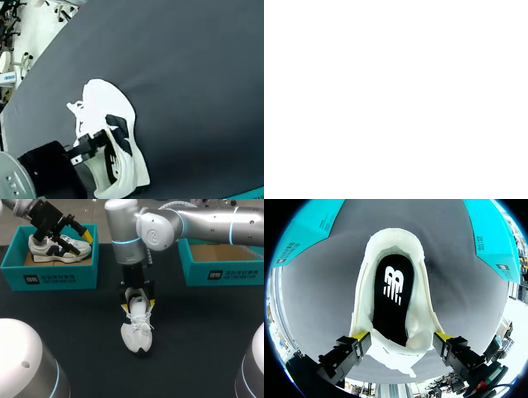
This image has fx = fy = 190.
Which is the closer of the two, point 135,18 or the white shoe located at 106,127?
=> white shoe located at 106,127
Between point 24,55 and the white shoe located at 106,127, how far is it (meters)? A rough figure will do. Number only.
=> 2.77
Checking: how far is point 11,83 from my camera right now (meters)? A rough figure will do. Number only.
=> 2.63
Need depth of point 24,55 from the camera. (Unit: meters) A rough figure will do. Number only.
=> 2.50
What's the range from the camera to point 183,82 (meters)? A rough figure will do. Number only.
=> 0.37
